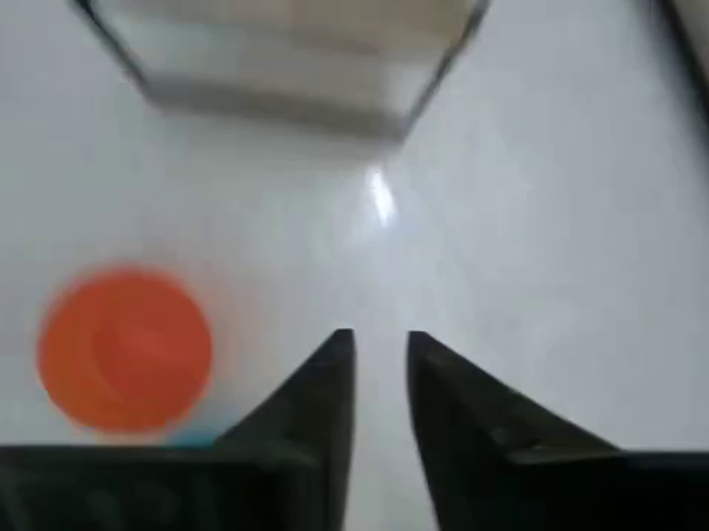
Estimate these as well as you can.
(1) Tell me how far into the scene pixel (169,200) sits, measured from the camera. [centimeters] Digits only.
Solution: 37.1
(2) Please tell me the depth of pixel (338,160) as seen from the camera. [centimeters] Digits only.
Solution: 39.0
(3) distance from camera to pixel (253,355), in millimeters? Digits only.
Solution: 375
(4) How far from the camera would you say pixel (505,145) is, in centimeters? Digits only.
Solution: 40.6
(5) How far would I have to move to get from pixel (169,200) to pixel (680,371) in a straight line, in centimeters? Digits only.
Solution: 45.5
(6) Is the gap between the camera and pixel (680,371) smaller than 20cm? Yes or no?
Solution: No.
